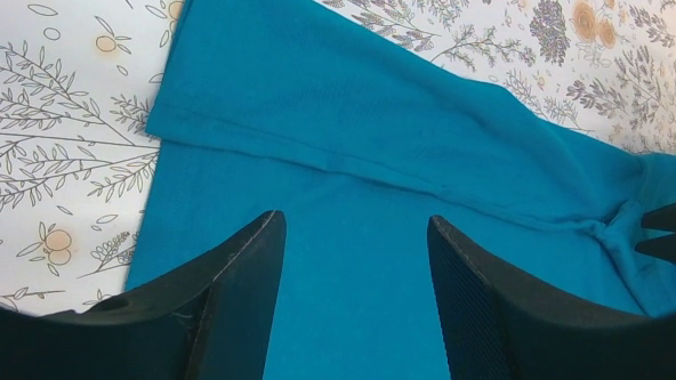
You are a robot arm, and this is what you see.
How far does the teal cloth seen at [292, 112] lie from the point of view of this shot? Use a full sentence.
The teal cloth seen at [292, 112] sits 27 centimetres from the camera.
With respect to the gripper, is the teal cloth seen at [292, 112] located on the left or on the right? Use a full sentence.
Aligning the TCP with the teal cloth seen at [292, 112] requires a shift to the left.
